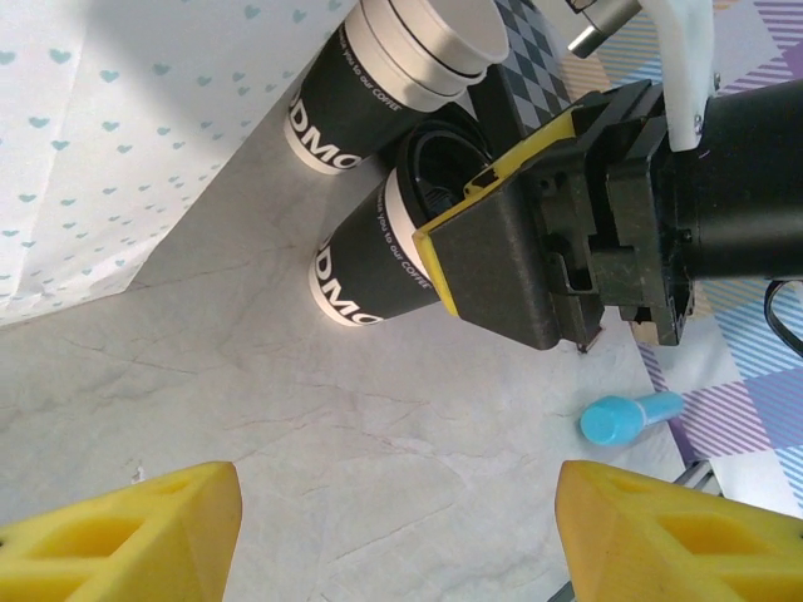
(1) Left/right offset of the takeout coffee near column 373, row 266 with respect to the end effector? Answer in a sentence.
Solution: The left/right gap between the gripper fingers and the takeout coffee near column 373, row 266 measures 0.012 meters to the left.
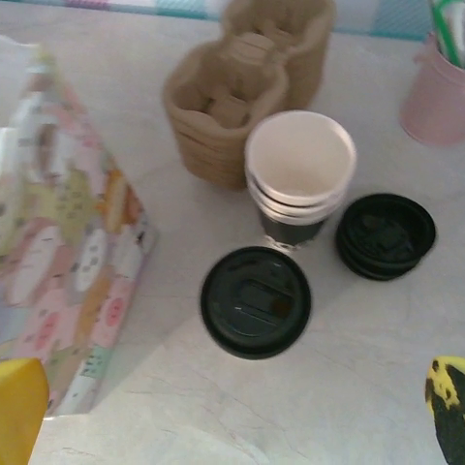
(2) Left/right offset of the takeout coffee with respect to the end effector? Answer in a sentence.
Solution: The left/right gap between the gripper fingers and the takeout coffee measures 0.059 meters to the right.
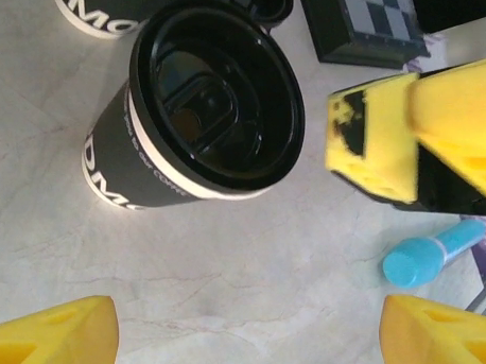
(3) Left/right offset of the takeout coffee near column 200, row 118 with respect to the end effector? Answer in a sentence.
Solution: The left/right gap between the gripper fingers and the takeout coffee near column 200, row 118 measures 0.021 meters to the left.
